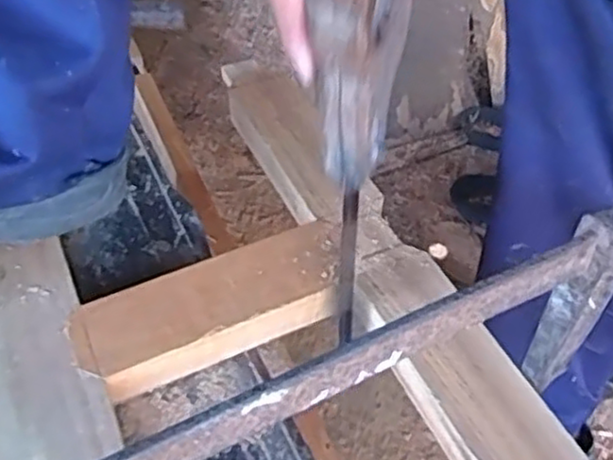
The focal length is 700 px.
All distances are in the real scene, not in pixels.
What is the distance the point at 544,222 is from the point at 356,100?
0.36m

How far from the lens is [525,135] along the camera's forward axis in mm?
529

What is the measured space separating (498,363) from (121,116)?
26.0 centimetres

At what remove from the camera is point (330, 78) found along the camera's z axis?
0.888 feet

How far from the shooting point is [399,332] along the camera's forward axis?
0.851 feet

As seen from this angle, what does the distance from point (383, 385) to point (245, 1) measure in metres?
0.93

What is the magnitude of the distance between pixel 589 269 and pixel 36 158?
27.4 centimetres

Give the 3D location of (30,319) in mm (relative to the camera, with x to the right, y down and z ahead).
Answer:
(-154, 49, 396)

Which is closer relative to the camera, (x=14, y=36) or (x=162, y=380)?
(x=14, y=36)

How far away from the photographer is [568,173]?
53.8 centimetres

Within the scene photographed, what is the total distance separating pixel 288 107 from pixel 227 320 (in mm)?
194

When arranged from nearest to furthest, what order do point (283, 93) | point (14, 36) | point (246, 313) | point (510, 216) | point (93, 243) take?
point (14, 36), point (246, 313), point (93, 243), point (283, 93), point (510, 216)

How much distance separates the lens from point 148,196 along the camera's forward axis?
1.653ft

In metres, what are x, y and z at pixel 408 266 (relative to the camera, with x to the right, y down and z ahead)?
(0.061, 0.021, 0.425)

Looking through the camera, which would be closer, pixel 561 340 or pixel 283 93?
pixel 561 340

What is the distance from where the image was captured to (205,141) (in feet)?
4.10

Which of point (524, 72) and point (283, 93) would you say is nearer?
point (524, 72)

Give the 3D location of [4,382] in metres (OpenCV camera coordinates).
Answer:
(-0.157, 0.078, 0.370)

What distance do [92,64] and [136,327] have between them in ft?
0.48

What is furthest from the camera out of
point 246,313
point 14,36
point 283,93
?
point 283,93

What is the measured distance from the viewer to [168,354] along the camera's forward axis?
0.39 metres

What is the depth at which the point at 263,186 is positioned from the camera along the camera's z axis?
3.868 feet

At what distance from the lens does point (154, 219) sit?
48.9 cm
